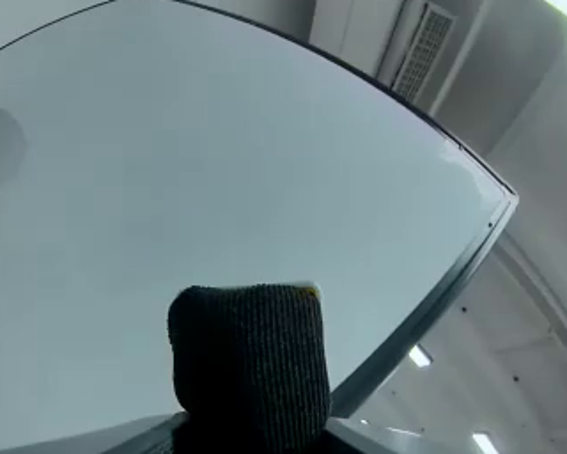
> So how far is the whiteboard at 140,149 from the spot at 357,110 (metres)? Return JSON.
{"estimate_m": 0.26}
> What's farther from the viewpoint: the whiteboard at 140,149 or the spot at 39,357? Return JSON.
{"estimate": "whiteboard at 140,149"}
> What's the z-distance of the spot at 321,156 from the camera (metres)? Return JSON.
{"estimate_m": 0.28}
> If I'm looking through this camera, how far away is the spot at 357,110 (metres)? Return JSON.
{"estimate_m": 0.35}
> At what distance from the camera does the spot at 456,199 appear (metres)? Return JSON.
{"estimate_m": 0.28}
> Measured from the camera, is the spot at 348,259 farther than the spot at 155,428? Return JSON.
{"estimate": true}
